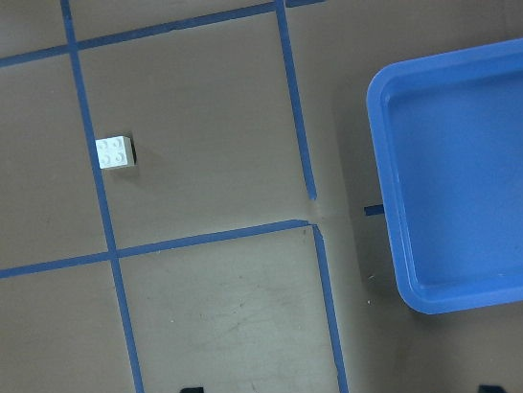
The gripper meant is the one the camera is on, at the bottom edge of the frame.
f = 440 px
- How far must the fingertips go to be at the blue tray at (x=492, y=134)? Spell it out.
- Forty-one centimetres
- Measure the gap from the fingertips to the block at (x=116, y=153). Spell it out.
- Forty-three centimetres
